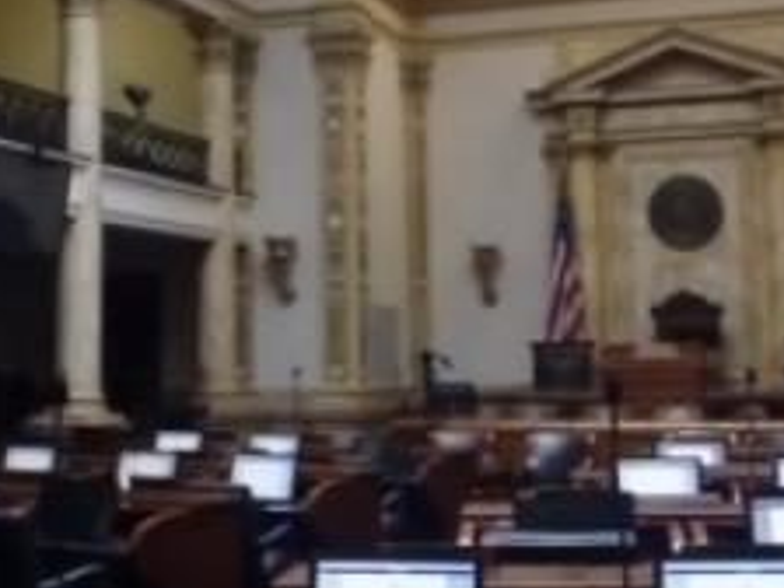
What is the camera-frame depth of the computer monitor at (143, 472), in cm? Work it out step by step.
Edges: (116, 470), (177, 469)
Actual size parallel to the image plane ≈ 37.2 cm
Apparent size = √((177 − 116)² + (470 − 469)²) = 61 px
Focal length ≈ 1520 px
Depth = focal length × actual size / apparent size = 1520 × 37.2 / 61 = 927.0 cm
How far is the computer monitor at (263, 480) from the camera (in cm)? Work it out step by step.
Edges: (229, 477), (297, 477)
Actual size parallel to the image plane ≈ 37.6 cm
Apparent size = 297 − 229 = 68 px
Depth = focal length × actual size / apparent size = 1520 × 37.6 / 68 = 840.5 cm
